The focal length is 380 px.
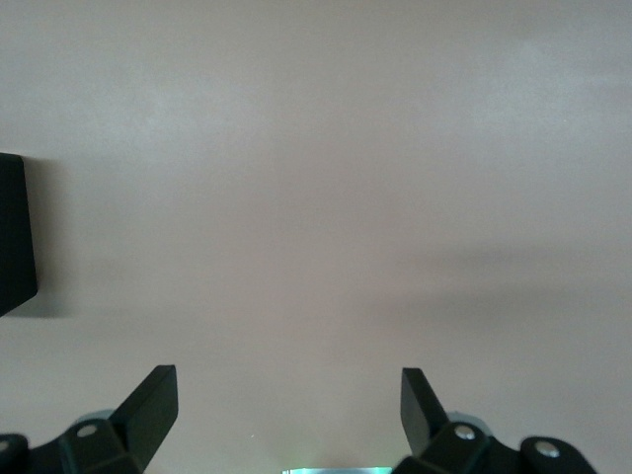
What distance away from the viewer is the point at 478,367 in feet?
2.058

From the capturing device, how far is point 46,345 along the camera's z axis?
0.612 metres

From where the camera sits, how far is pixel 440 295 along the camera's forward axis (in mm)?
603

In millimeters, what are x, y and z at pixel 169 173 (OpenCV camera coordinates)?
(-221, -97, 564)

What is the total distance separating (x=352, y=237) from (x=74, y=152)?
0.429 metres

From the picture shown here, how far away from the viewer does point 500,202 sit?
22.69 inches

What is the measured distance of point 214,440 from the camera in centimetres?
64.9

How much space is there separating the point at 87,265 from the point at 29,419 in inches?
11.58

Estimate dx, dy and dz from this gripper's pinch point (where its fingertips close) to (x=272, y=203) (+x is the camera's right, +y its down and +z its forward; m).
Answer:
(-0.059, -0.112, 0.410)

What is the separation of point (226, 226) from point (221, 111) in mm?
168

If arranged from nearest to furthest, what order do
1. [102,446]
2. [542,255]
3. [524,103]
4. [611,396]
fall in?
[102,446], [524,103], [542,255], [611,396]

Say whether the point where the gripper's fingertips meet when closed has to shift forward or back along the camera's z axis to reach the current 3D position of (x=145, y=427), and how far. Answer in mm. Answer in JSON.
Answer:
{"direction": "back", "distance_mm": 40}

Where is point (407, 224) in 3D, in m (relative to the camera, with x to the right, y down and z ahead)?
(0.135, -0.021, 0.582)

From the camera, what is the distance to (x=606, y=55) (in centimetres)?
53.8

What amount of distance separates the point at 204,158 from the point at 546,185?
51.2cm

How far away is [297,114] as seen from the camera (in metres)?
0.550

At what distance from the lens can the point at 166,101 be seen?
1.787 feet

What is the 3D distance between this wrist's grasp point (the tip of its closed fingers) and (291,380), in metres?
0.498

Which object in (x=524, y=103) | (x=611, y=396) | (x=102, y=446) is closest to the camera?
(x=102, y=446)

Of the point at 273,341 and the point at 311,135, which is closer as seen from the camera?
the point at 311,135

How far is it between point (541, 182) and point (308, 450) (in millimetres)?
579

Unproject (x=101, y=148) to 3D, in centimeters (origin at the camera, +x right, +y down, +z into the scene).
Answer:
(-31.9, -13.2, 55.6)

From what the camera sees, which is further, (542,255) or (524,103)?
(542,255)

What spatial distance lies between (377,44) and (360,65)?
0.118ft

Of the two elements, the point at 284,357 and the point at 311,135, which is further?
the point at 284,357

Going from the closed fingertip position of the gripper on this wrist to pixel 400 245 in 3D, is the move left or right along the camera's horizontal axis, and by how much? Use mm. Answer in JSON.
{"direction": "right", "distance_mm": 137}

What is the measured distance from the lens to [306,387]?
63.2 cm
